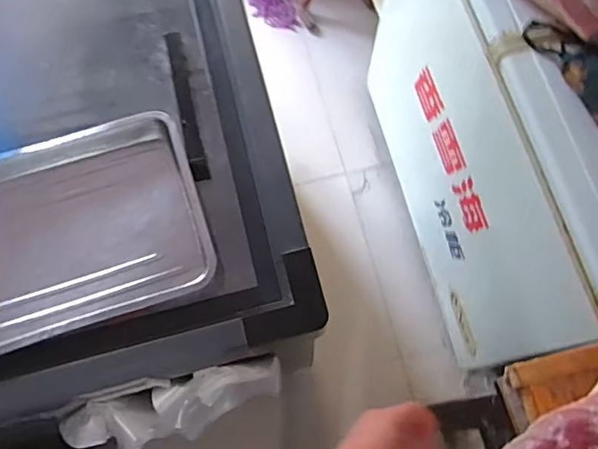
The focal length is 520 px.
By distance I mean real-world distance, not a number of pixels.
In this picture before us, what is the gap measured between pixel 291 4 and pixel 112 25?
1348 millimetres

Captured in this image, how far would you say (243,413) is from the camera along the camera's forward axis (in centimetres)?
158.5

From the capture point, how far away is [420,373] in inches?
71.14

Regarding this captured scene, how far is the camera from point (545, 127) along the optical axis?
848 mm

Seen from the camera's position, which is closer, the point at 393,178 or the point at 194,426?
the point at 194,426

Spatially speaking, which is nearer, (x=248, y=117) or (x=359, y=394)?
(x=248, y=117)

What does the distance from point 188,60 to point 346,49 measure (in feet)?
4.055

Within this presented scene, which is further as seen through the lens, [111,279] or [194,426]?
[194,426]

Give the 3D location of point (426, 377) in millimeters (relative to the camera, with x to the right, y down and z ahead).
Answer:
(441, 525, 1779)

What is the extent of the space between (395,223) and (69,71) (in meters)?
1.189

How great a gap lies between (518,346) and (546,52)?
673 mm

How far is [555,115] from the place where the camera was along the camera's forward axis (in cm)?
83.3

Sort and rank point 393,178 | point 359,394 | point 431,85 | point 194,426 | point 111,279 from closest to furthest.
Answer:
point 111,279, point 194,426, point 431,85, point 359,394, point 393,178

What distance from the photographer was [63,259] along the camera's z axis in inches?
31.70

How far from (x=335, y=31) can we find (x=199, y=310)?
60.91 inches

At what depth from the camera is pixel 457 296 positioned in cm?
145.6

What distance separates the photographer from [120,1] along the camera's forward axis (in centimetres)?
100.6

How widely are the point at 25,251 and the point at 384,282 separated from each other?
1316mm

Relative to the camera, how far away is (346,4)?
78.96 inches

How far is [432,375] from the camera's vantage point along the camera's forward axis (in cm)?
175.6

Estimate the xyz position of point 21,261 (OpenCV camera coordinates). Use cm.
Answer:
(-40.5, 5.4, 79.9)

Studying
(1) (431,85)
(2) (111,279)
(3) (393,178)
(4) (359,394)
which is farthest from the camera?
(3) (393,178)

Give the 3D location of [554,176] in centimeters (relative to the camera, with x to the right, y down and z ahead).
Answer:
(42.3, -7.9, 84.0)
